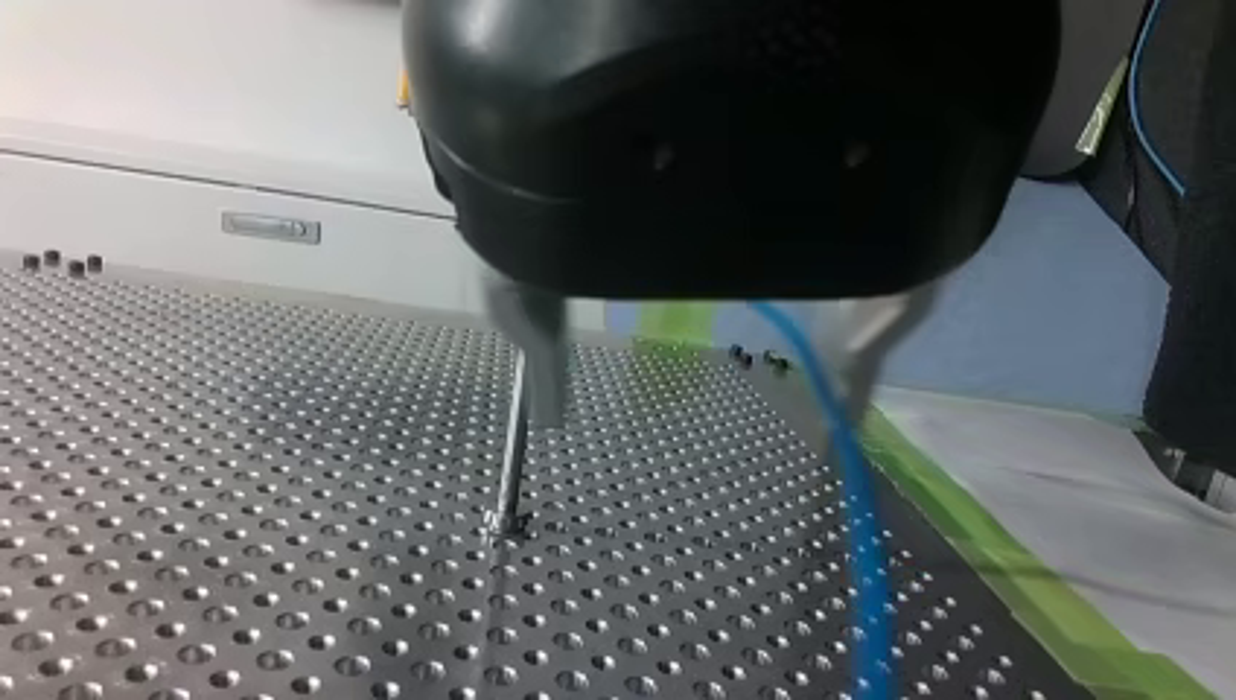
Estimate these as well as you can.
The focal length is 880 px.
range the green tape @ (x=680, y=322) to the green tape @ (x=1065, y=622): 46.4 cm
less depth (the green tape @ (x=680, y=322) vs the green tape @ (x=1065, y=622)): the green tape @ (x=1065, y=622)
